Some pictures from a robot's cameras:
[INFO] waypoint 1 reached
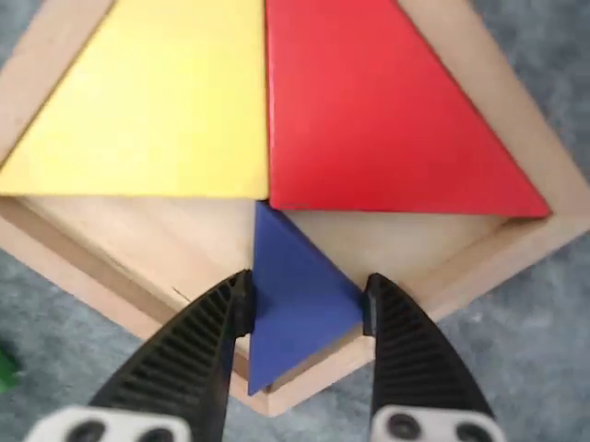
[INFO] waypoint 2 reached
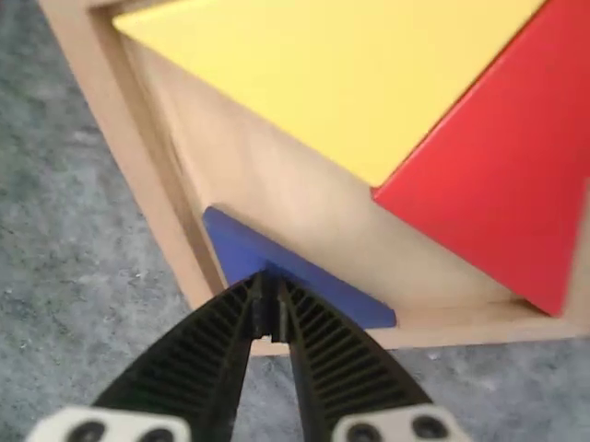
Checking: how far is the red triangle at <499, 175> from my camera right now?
Around 10.6 cm.
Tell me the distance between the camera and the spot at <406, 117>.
Around 9.9 cm.
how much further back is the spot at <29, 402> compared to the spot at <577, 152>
Around 10.2 cm.
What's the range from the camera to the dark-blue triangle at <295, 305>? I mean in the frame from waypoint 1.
Around 12.0 cm.
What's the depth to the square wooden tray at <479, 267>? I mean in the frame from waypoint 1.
Around 11.7 cm.
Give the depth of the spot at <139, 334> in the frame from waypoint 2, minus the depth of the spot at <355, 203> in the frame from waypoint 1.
6.1 cm.
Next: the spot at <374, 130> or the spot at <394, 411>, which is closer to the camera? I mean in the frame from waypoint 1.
The spot at <394, 411>.
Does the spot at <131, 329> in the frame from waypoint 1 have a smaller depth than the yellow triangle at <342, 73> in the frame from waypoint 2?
No.
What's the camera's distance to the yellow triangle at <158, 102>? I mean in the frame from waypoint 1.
Around 9.9 cm.
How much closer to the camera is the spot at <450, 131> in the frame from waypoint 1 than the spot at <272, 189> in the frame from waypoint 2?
2.5 cm.
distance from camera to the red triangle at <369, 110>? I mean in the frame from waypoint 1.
Around 9.7 cm.
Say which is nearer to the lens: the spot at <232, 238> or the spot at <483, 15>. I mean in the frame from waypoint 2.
The spot at <483, 15>.
